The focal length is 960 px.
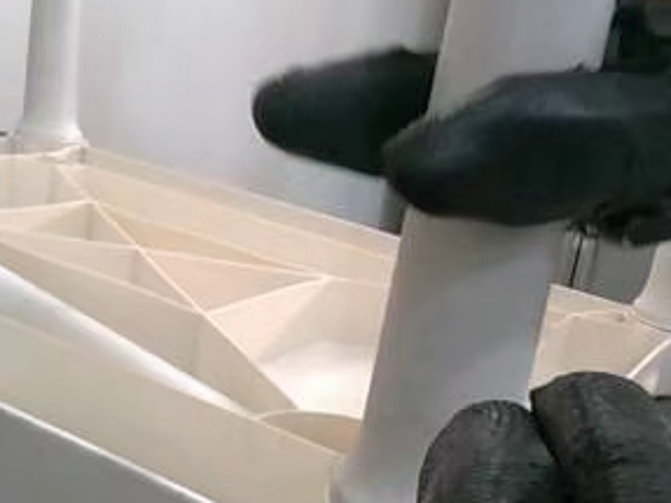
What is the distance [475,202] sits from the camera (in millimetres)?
186

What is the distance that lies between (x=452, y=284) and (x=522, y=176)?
44mm

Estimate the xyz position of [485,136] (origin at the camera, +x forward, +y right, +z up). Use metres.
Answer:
(0.181, 0.028, 0.022)

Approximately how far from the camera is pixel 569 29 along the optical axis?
20.7cm

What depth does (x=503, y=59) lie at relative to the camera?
0.21m

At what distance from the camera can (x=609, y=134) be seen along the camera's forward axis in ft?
0.63

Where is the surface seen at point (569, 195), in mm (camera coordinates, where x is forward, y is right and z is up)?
(195, 48, 12)

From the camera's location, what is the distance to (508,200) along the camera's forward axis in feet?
0.62

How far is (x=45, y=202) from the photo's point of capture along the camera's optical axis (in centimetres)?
63.9

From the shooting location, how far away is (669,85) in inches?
8.24

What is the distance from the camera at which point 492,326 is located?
0.22 m

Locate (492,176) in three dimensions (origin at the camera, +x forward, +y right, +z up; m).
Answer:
(0.183, 0.030, 0.014)

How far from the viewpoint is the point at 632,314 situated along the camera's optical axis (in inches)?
21.07

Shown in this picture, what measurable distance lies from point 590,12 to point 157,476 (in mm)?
172

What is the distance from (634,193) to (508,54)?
0.04m
